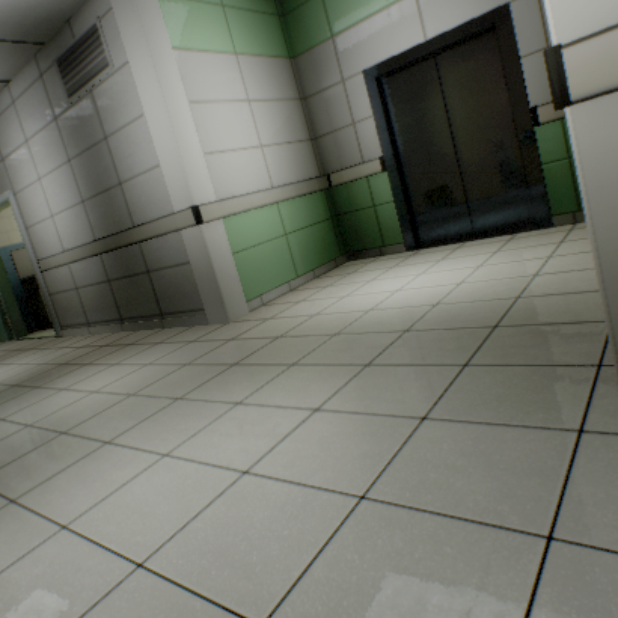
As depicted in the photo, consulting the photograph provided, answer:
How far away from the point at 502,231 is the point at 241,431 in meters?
4.16

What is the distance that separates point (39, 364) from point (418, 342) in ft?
13.9

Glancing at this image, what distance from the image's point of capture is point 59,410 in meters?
3.18

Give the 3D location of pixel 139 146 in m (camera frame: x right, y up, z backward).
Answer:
(-1.67, 1.59, -4.47)

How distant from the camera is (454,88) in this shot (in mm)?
5110

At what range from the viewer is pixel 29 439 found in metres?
2.77

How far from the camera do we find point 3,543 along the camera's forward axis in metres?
1.73

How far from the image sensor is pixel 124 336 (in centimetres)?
529

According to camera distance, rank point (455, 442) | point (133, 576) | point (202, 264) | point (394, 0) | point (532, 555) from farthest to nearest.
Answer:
point (394, 0) > point (202, 264) > point (455, 442) > point (133, 576) > point (532, 555)

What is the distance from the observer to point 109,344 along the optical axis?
508cm

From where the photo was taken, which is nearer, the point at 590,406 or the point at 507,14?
the point at 590,406

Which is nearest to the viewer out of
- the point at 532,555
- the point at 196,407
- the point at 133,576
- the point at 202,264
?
the point at 532,555

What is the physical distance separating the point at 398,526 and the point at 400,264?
400 cm

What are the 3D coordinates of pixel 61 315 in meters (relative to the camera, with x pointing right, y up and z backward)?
(-3.54, -0.09, -6.47)

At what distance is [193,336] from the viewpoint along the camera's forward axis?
4361mm

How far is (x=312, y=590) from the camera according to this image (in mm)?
1236

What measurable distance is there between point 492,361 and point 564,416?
1.89 feet

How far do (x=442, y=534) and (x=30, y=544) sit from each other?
142 cm

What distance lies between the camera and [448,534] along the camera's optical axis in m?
1.33

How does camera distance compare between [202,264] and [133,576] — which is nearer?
[133,576]

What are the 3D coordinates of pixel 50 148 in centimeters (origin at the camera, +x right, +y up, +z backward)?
(-310, 192, -532)

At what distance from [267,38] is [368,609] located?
5736mm
